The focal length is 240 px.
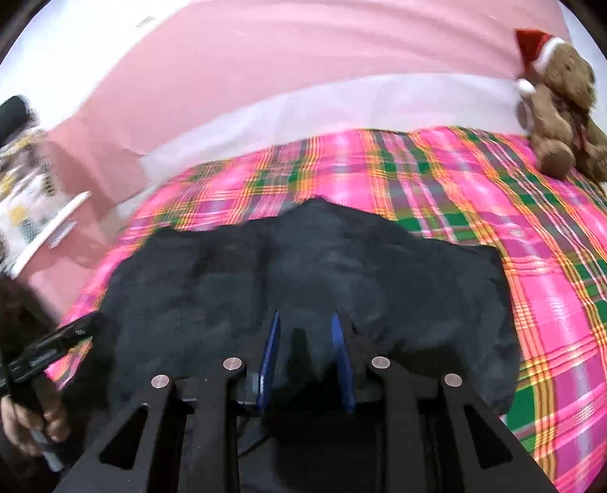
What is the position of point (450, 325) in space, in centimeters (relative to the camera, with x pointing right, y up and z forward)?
(9.6, -5.1, 13.1)

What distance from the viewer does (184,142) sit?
0.73m

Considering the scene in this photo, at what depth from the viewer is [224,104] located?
2.065ft

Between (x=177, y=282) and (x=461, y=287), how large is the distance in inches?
9.44

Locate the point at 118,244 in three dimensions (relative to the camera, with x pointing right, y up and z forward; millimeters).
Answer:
(-502, 10, 515)

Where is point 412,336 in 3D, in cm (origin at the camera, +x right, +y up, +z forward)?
(6.9, -5.6, 13.3)

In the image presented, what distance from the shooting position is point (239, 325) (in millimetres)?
159

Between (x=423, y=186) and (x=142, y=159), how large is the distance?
3.302 feet

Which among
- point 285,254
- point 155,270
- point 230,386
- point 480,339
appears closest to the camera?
point 230,386

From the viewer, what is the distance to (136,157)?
0.79 m

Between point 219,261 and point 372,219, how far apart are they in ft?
0.49

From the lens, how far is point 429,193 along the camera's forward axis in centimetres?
36.7

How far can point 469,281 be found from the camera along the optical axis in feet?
0.50

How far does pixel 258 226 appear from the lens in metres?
0.24

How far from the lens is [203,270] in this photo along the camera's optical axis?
0.21 metres

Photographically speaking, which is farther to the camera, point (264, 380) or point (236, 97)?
point (236, 97)

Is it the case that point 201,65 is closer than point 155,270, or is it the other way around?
point 155,270

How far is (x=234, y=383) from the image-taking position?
66mm

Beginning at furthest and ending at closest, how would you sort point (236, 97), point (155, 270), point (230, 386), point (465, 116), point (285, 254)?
point (236, 97) → point (465, 116) → point (155, 270) → point (285, 254) → point (230, 386)

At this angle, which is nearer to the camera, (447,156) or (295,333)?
(295,333)

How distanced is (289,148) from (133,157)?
0.71m

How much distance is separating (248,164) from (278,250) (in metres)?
0.50

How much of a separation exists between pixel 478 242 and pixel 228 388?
12.63 inches
